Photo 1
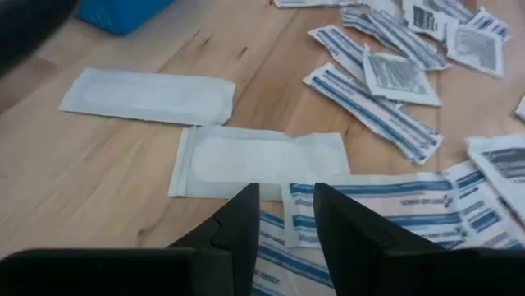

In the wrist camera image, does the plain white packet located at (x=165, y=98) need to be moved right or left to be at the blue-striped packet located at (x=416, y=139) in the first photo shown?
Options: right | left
right
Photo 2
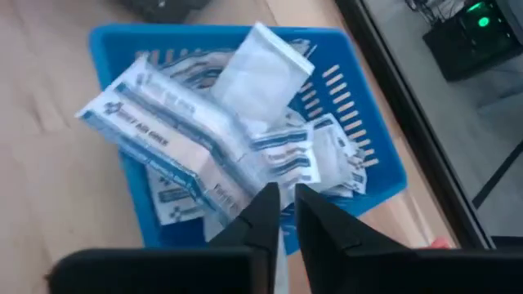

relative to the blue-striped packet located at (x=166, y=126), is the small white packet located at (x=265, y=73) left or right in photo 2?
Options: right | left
right
